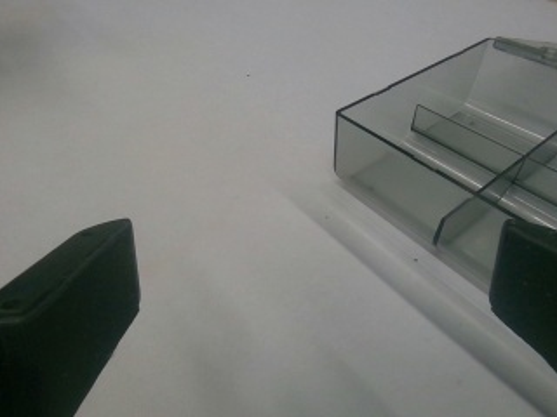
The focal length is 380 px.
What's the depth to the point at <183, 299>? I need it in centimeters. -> 15.6 cm
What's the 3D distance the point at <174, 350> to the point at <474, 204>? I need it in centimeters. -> 12.0 cm
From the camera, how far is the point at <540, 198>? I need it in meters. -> 0.181 m
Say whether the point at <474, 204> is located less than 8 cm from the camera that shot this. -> no
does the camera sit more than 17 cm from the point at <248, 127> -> yes
